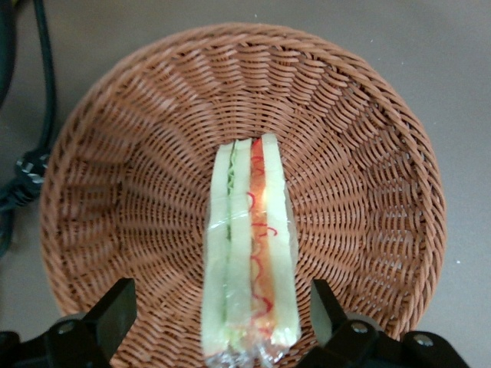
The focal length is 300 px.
The lateral offset of the basket at 367,153 from the gripper fingertips is 11 cm right.
Along the tool axis, the basket at 367,153 sits beyond the tool tip by 8 cm.
The sandwich at 250,252 lies roughly 2 cm from the fingertips.
Judging by the wrist camera, the tool tip reaches alignment with the basket at 367,153 by moving up.
